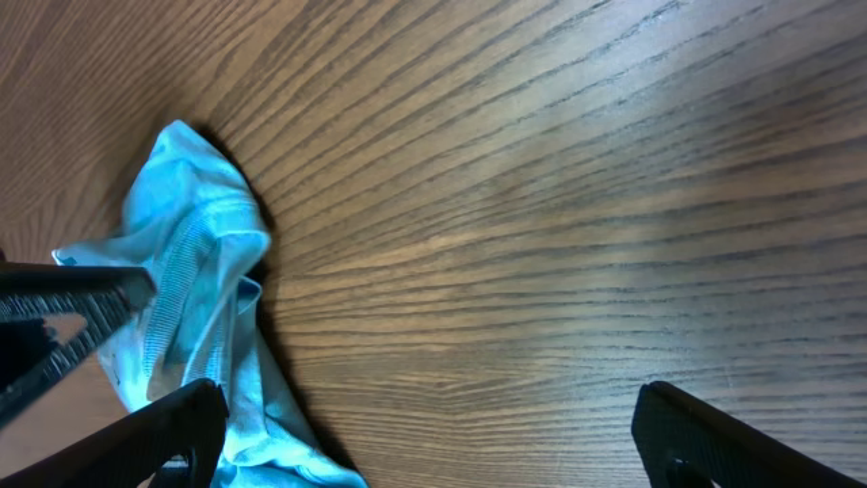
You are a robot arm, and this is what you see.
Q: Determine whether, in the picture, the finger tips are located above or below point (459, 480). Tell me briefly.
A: The finger tips appear above point (459, 480) in the picture.
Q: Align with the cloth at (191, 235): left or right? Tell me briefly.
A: I'd say left.
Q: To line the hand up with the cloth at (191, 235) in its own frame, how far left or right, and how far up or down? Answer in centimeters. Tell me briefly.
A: Move 13.2 cm left and 2.5 cm down.
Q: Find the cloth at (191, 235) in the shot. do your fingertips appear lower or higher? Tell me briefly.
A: In the shot, the fingertips appear lower than the cloth at (191, 235).
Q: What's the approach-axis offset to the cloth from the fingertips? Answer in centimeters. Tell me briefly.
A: Roughly 14.7 cm ahead of the tips.
